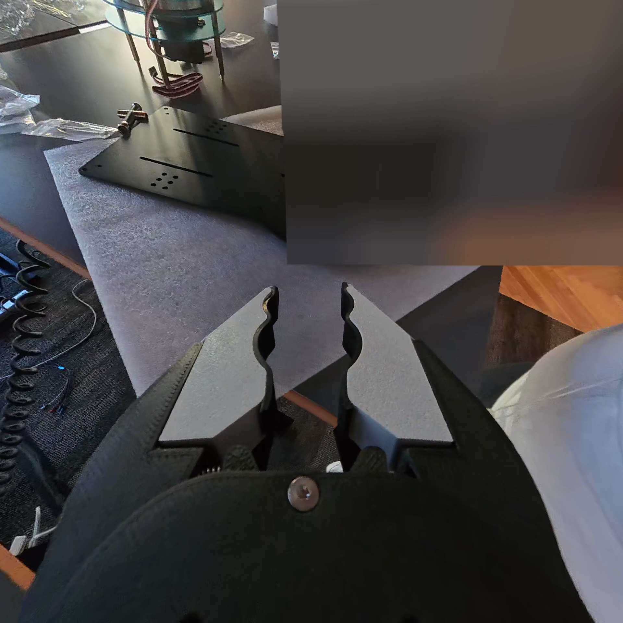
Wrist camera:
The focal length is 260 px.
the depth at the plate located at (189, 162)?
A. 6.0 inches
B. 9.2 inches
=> B.
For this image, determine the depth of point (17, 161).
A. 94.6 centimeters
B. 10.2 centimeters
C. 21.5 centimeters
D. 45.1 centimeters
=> C.
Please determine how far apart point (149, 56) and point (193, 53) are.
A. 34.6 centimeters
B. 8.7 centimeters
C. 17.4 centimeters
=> B.
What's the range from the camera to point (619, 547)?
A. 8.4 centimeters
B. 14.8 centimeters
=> B.
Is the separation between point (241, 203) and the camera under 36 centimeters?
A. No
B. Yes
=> B.
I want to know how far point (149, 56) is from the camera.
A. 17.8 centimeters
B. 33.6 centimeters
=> B.
